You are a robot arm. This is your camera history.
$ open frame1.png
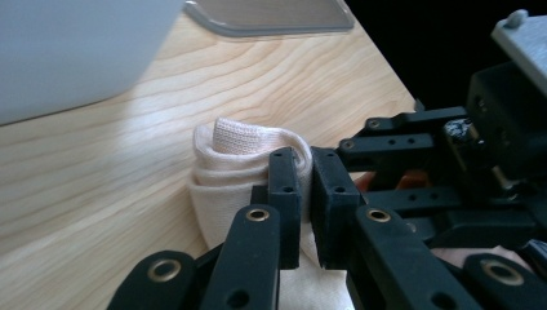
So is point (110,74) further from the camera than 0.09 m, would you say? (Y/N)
Y.

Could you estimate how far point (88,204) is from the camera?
I'd estimate 0.106 m.

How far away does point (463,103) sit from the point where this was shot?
Its depth is about 0.429 m.

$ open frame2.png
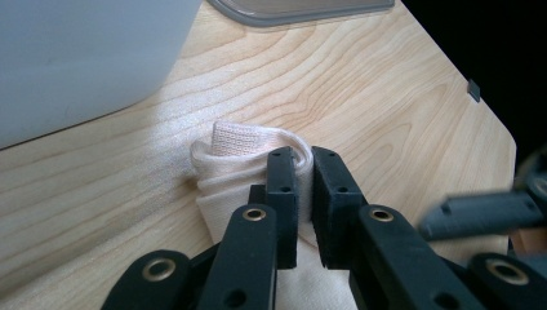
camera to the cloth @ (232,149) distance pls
About 0.092 m from the camera.

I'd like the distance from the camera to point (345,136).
About 0.189 m from the camera.

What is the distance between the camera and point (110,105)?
I'd estimate 0.105 m.

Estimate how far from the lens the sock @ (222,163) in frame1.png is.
It's 0.099 m away.

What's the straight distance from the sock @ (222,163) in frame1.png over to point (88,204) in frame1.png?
Just about 0.055 m.

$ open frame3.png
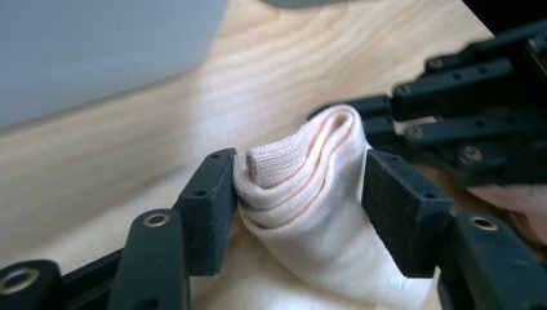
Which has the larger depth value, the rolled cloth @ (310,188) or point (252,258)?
Point (252,258) lies farther out.

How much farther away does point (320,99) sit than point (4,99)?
Point (320,99) is 0.091 m farther back.

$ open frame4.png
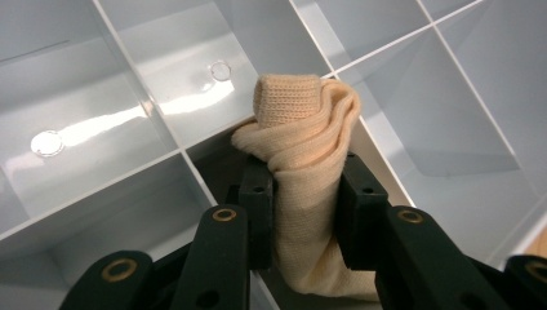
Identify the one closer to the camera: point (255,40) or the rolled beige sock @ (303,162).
The rolled beige sock @ (303,162) is nearer.

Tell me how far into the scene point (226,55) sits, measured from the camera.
Around 0.152 m.

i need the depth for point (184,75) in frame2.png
Close to 0.142 m.

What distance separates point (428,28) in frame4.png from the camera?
Approximately 0.125 m.

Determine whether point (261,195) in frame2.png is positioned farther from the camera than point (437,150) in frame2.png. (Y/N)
N.

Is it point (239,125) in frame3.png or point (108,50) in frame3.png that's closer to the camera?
Should be point (108,50) in frame3.png.

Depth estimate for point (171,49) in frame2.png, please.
Maybe 0.099 m.

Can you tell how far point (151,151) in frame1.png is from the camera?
I'd say 0.131 m.

